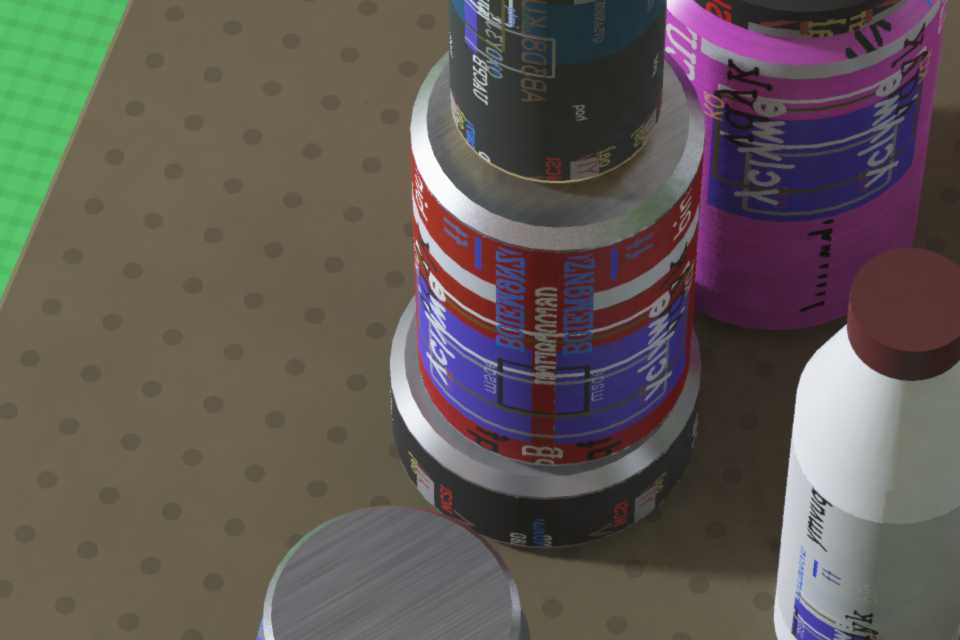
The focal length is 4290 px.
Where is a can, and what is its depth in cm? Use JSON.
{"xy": [555, 286], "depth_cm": 107.2}
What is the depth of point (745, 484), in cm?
118.6
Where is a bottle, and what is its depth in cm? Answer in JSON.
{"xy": [878, 465], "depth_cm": 105.4}
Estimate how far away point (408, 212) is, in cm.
123.7
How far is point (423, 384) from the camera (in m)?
1.163
